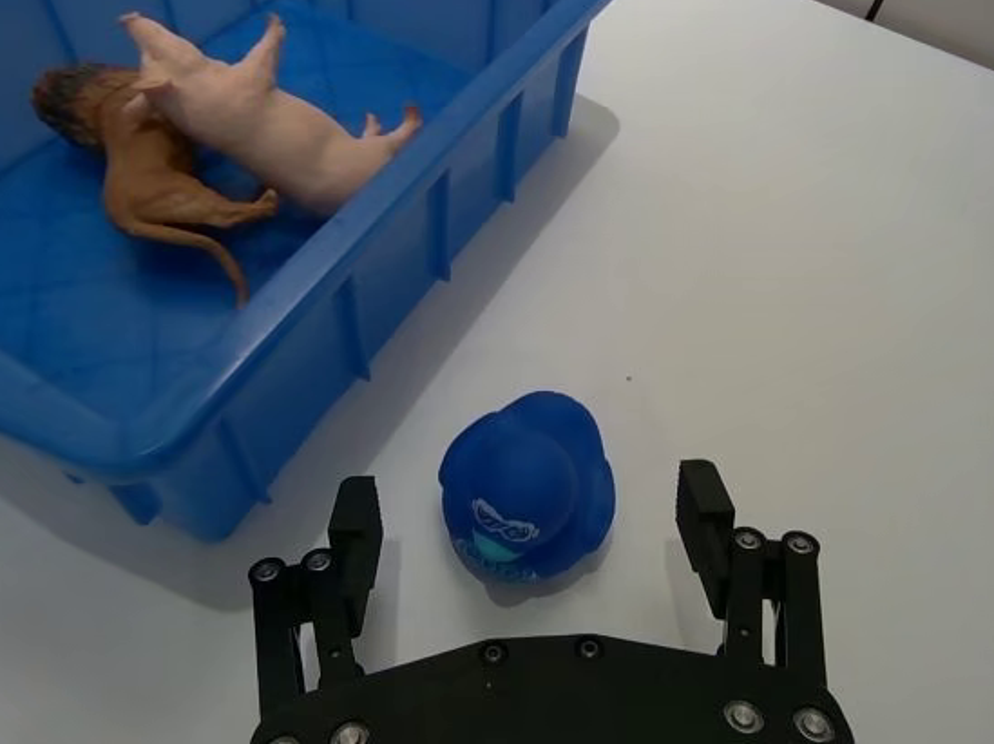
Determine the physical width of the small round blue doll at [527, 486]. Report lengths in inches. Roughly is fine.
2 in
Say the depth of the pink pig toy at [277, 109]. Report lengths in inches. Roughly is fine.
I'd say 9 in.
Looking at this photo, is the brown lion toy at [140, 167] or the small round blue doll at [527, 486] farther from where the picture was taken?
The brown lion toy.
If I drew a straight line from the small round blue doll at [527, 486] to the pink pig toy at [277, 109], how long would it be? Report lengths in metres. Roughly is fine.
About 0.14 m, straight-line.
